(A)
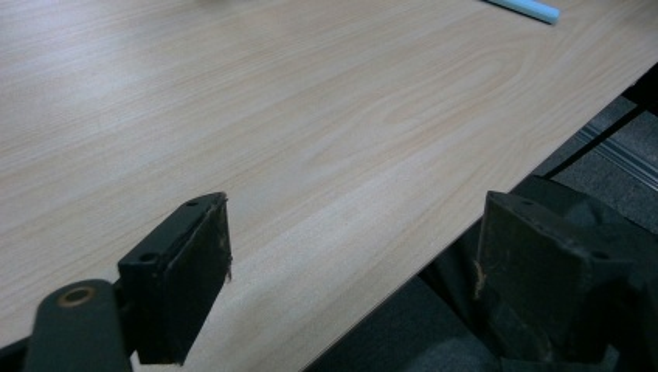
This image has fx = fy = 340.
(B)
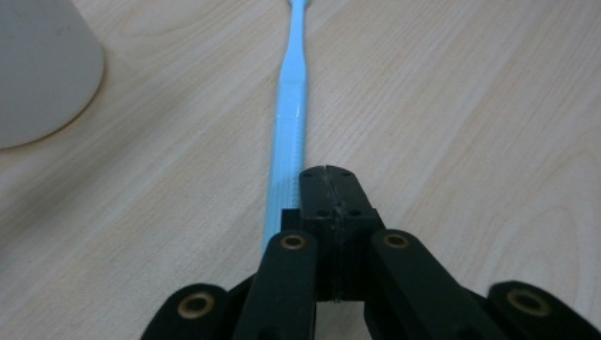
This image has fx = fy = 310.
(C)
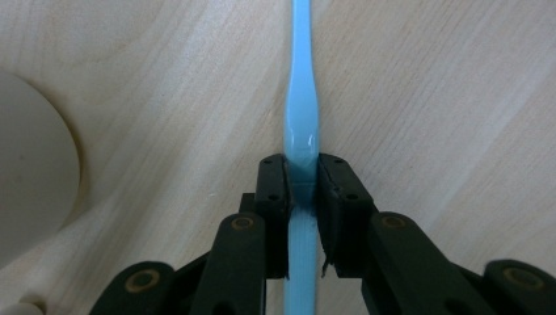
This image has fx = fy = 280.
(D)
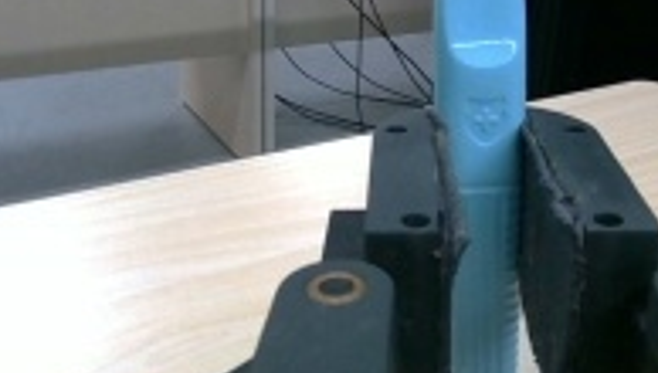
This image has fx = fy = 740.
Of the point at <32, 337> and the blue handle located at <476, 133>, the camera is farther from the point at <32, 337>.
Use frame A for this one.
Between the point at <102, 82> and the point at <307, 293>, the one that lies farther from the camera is the point at <102, 82>.
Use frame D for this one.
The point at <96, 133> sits 204.0cm from the camera.
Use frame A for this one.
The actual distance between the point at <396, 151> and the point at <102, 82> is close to 15.2cm.
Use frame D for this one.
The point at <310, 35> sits 179.5cm from the camera.
